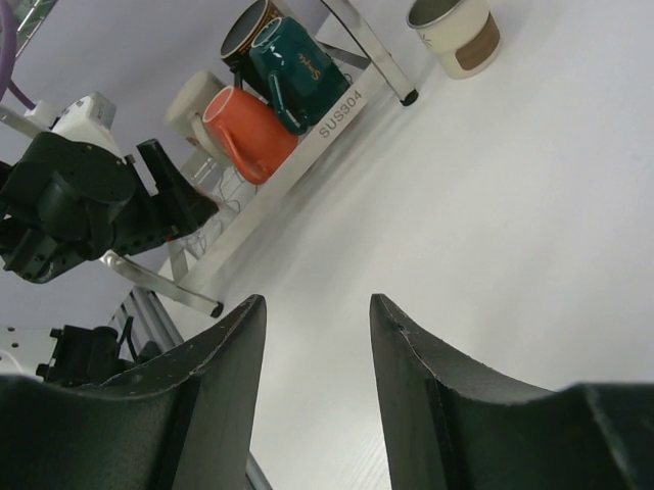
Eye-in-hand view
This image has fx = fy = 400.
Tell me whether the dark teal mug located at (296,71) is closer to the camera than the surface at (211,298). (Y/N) Y
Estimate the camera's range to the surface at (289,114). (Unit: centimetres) 47.4 cm
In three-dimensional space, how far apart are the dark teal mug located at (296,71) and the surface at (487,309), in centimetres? 33.2 cm
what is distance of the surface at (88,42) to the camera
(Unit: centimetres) 63.7 cm
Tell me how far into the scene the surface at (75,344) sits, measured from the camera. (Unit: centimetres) 46.3 cm
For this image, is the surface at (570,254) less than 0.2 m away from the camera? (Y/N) N
